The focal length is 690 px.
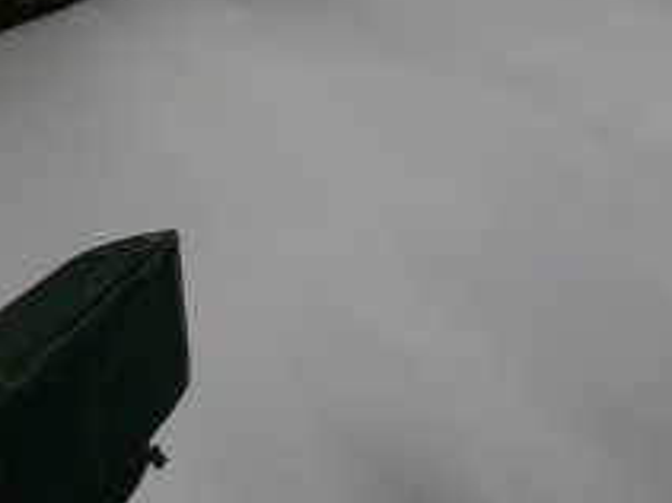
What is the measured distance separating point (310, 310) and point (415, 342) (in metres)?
0.035

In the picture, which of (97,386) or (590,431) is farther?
(590,431)

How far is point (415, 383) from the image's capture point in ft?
0.624

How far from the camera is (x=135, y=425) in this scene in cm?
8.1

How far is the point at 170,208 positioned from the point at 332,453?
0.379 ft

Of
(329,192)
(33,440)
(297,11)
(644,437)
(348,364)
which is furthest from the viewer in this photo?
(297,11)

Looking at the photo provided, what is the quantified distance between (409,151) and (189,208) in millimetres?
81

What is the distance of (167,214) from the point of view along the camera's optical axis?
25.6 cm

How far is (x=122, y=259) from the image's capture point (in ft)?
0.272

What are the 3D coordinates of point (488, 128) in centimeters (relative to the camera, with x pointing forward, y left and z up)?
(25.2, -5.7, 4.6)

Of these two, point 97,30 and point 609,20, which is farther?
point 97,30

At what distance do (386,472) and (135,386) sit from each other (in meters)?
0.109

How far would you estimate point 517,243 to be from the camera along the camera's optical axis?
0.214m

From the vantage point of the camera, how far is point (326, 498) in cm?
17.6

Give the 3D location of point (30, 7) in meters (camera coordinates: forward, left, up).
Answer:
(0.357, 0.148, 0.120)

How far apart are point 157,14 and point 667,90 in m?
0.245

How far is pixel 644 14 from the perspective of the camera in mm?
279

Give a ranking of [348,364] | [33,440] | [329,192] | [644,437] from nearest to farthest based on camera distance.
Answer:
[33,440], [644,437], [348,364], [329,192]

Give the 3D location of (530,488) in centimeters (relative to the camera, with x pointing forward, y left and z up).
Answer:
(16.5, -4.7, -5.7)

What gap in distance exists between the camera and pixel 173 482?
0.619 ft

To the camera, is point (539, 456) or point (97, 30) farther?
point (97, 30)

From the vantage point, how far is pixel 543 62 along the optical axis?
0.893 ft

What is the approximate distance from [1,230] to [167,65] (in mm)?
102
